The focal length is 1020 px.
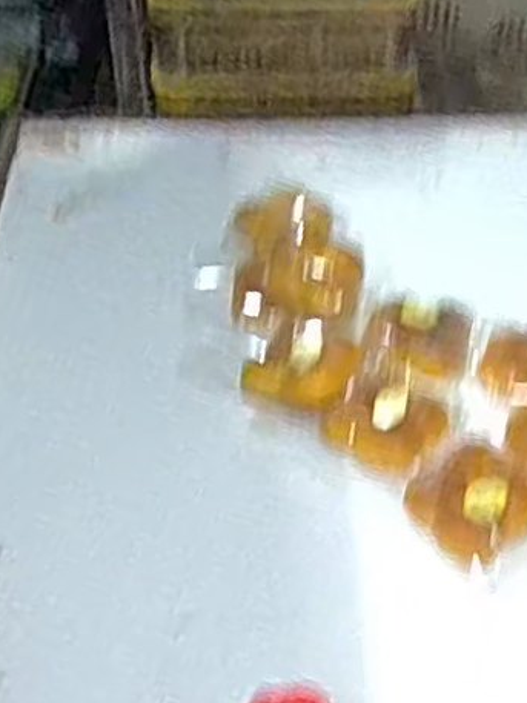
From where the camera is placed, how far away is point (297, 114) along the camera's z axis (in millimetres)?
1609

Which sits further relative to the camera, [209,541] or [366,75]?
[366,75]

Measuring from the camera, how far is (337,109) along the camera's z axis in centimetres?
160.9

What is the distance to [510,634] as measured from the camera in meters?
0.829

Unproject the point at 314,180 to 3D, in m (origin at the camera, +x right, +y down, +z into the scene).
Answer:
(0.071, -0.238, 1.414)

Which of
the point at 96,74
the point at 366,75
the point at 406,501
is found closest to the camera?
the point at 406,501

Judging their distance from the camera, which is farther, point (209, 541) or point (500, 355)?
point (500, 355)

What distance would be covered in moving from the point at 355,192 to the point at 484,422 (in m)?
0.470

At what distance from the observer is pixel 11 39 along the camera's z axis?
5.835 ft

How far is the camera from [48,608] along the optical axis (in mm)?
892

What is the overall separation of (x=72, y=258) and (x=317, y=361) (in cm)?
37.5

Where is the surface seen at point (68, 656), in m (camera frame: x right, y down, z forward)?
(-0.157, 0.248, 0.858)

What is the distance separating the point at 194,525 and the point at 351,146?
761mm

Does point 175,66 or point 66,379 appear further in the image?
point 175,66

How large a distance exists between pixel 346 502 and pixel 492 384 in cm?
22.1

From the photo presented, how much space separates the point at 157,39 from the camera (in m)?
1.614

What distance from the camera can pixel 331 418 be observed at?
1017 mm

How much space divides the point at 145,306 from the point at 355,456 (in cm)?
35.1

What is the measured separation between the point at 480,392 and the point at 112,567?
40.6 centimetres

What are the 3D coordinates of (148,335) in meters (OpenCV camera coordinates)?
(-0.127, -0.018, 1.160)

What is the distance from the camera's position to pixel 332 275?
1.138 meters

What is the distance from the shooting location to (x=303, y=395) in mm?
1037

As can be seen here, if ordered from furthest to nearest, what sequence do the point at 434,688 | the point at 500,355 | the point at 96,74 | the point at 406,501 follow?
the point at 96,74
the point at 500,355
the point at 406,501
the point at 434,688
